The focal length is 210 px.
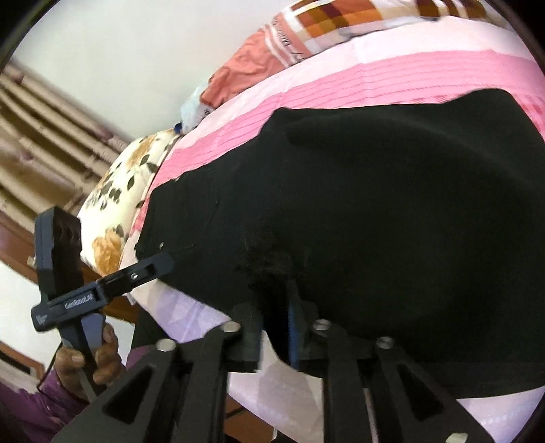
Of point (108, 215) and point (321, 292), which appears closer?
point (321, 292)

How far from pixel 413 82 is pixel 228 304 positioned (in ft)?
0.936

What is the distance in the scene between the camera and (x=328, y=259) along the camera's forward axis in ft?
0.411

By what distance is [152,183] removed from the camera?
1.938 ft

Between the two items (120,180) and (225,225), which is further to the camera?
(120,180)

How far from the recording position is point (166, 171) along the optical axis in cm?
53.4

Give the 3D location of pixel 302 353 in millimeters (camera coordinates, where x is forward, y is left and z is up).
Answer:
(68, -12, -46)

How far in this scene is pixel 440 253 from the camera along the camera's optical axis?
0.081 metres

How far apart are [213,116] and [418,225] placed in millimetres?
565

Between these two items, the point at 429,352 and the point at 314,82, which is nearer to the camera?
the point at 429,352

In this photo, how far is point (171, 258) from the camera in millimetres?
248

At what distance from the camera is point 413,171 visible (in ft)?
0.344

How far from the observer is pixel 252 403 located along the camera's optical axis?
0.367 ft

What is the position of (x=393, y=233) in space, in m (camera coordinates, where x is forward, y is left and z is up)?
(0.103, -0.069, -0.001)

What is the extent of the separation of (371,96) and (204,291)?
0.264 meters

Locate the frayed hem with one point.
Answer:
(262, 266)

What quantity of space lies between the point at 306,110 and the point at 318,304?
0.188 m

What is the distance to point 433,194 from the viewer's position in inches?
3.63
